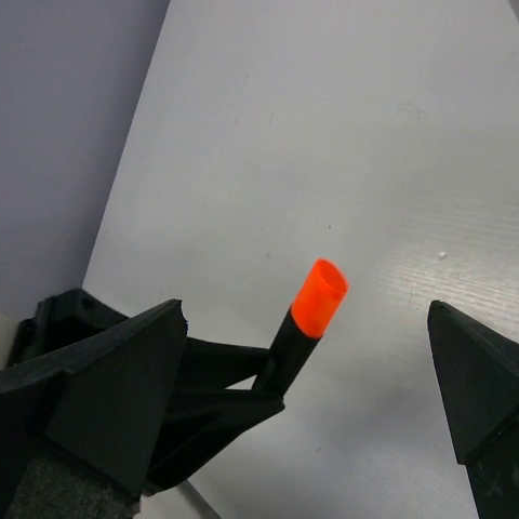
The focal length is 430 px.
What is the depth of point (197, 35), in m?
0.615
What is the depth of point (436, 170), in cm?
30.9
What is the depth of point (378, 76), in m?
0.365
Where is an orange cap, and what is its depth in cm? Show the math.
Location: (316, 303)
Edge pixels: (301, 329), (336, 267)
Size in the image = √((336 − 301)² + (329 − 267)²) = 71 px
Real size ≈ 3.6 cm
Distance = focal length × real size ÷ size in the image = 430 × 3.6 ÷ 71 = 21.8 cm
